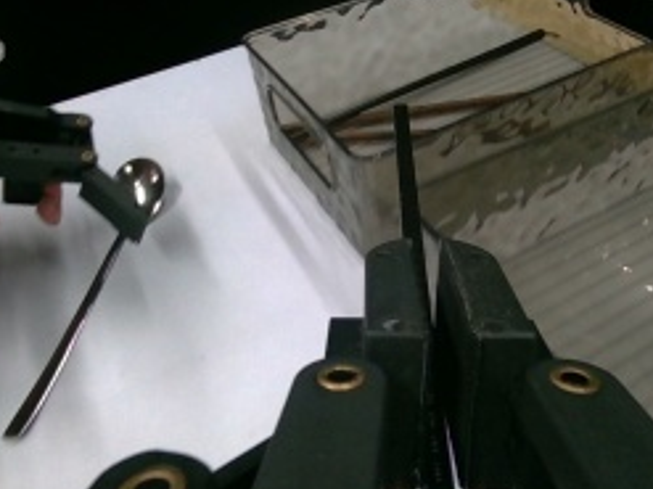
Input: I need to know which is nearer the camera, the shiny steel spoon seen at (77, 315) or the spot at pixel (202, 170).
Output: That's the shiny steel spoon seen at (77, 315).
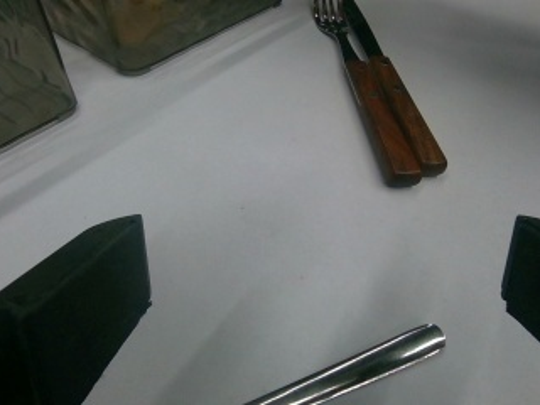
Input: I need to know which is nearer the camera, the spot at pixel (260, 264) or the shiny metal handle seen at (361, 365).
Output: That's the shiny metal handle seen at (361, 365).
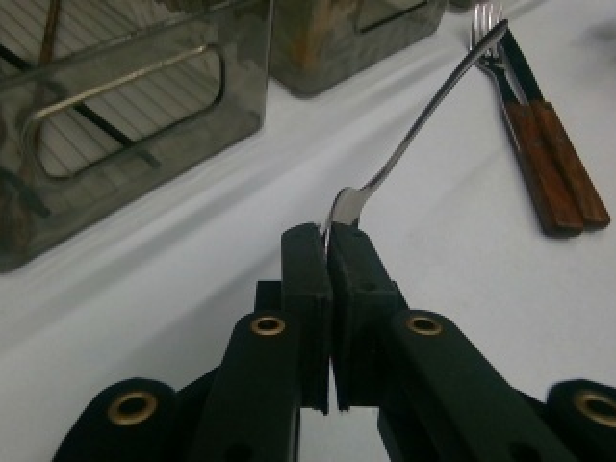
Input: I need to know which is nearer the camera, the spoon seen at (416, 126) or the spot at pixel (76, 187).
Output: That's the spot at pixel (76, 187).
